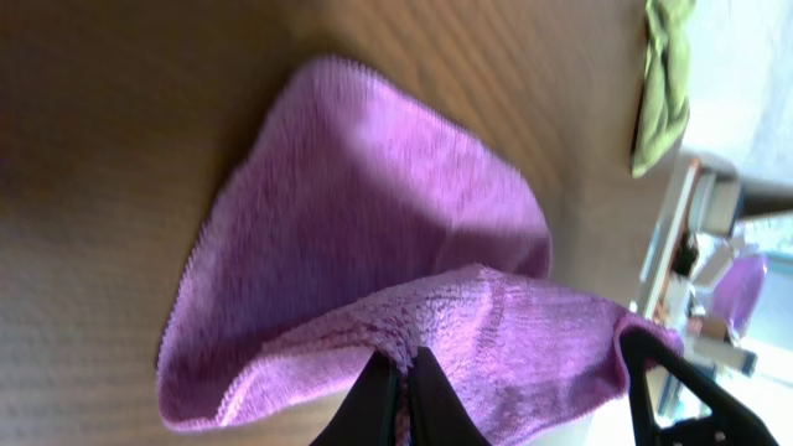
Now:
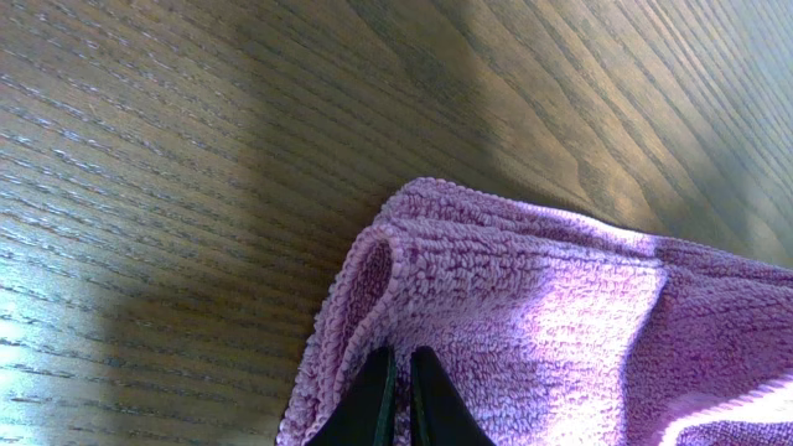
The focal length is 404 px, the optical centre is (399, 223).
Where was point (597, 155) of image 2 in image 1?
[432, 60]
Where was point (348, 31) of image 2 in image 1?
out of view
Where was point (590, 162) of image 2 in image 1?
[426, 66]
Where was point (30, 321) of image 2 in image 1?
out of view
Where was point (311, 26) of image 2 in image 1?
out of view
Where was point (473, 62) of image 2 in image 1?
out of view
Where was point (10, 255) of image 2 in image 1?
out of view
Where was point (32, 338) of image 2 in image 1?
out of view
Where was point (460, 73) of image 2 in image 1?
out of view
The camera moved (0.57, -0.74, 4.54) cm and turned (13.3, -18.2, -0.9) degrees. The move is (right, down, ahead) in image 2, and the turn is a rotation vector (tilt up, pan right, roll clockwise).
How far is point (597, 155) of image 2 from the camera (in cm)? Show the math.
In image 1: (432, 60)
Lens distortion: small
With the camera's turn undone = (432, 60) rotated by (-13.3, 18.2, 0.9) degrees = (565, 155)
Disparity in x = 565 - 597 = -32 px
Pixels from centre = 565 - 399 = 166 px
Depth = (focal length * move right - pixels from centre * move ahead) / disparity = (404 * 0.57 - 166 * 4.54) / (-32) = (230.28 - 753.64) / (-32) = -523.36 / (-32) = 16.4 cm
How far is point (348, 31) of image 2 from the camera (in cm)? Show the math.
In image 1: out of view, so can't triangulate
Depth by eye ≈ 10.3 cm
